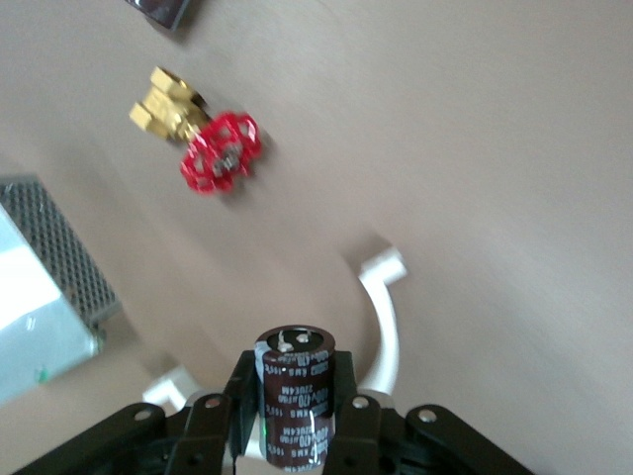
1. Estimate the camera's range to the electrolytic capacitor at pixel (294, 396).
a: 67 mm b: 132 mm c: 17 mm d: 34 mm
b
2. I want to know how far pixel (33, 333) is from the camera.
a: 134 mm b: 242 mm
b
3. How much distance lies between pixel (606, 59) and the electrolytic capacitor at pixel (294, 396), point to point?
a: 237 mm b: 67 mm c: 126 mm d: 444 mm
a
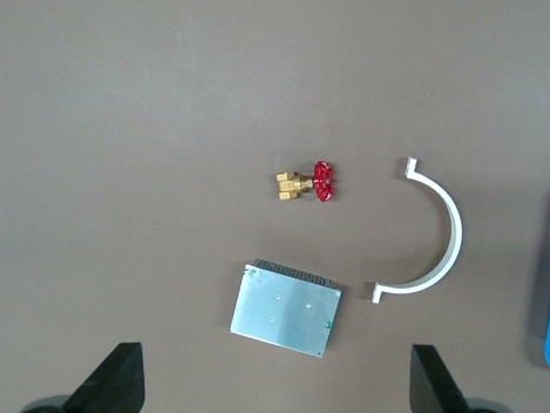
4. Estimate the camera's range to pixel (358, 215).
a: 321 mm b: 610 mm
b
5. I want to know how far pixel (290, 330) is from the camera.
a: 609 mm b: 908 mm
a
6. How much distance lies between the grey metal box at pixel (284, 311) and pixel (160, 239), point to point?
a: 203 mm b: 386 mm c: 734 mm d: 1395 mm
a
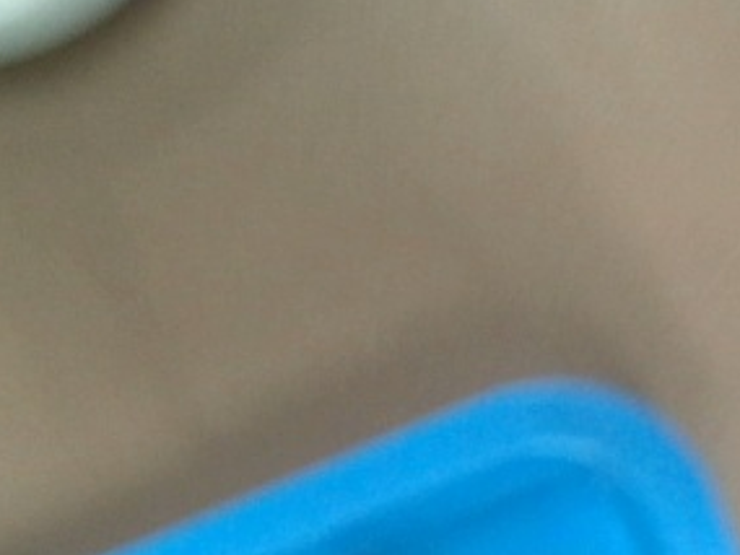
7. Estimate the camera's range to pixel (704, 348).
a: 221 mm b: 453 mm
a
8. I want to know how far pixel (22, 97) is from the camera.
a: 1627 mm b: 894 mm c: 491 mm d: 270 mm
d
9. How much distance lies between pixel (22, 97) and pixel (704, 348), point to point?
a: 76 mm b: 179 mm c: 117 mm d: 49 mm
b
